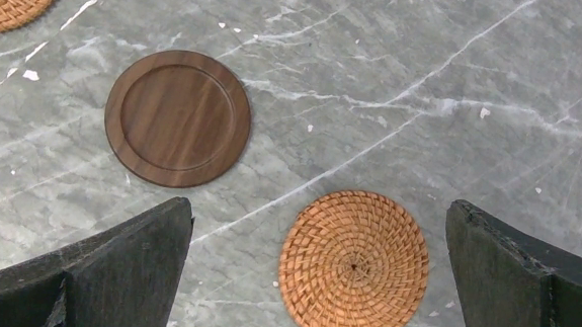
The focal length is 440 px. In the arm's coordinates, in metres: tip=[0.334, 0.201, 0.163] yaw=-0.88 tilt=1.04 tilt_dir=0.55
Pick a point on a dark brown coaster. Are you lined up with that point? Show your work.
Dark brown coaster: pixel (179, 117)
Where the gripper would land if it went straight down: (274, 214)
Offset right in the image ≈ -0.064 m
Offset up in the image ≈ 0.061 m
Image right, in the arm's axes = (cos(yaw), sin(yaw)) = (cos(-0.88), sin(-0.88)) = (0.637, -0.771)
Image up, in the arm's axes = (-sin(yaw), cos(yaw)) = (0.771, 0.637)
Move = offset right * image right + offset up * image up = -0.064 * (0.637, -0.771) + 0.061 * (0.771, 0.637) = (0.006, 0.088) m
Target = tip + move = (0.334, 0.201) + (0.006, 0.088) = (0.340, 0.289) m
Length of the move = sqrt(0.006^2 + 0.088^2) = 0.088 m
Lined up (within 0.02 m)? 0.088 >= 0.02, so no
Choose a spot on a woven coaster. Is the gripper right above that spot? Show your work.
Woven coaster: pixel (354, 252)
Where the gripper would land if it went straight down: (274, 214)
Offset right in the image ≈ 0.054 m
Offset up in the image ≈ -0.025 m
Image right, in the arm's axes = (cos(yaw), sin(yaw)) = (cos(-0.88), sin(-0.88)) = (0.637, -0.771)
Image up, in the arm's axes = (-sin(yaw), cos(yaw)) = (0.771, 0.637)
Move = offset right * image right + offset up * image up = 0.054 * (0.637, -0.771) + (-0.025) * (0.771, 0.637) = (0.015, -0.058) m
Target = tip + move = (0.334, 0.201) + (0.015, -0.058) = (0.349, 0.143) m
Length of the move = sqrt(0.015^2 + (-0.058)^2) = 0.060 m
Lined up (within 0.02 m)? 0.060 >= 0.02, so no
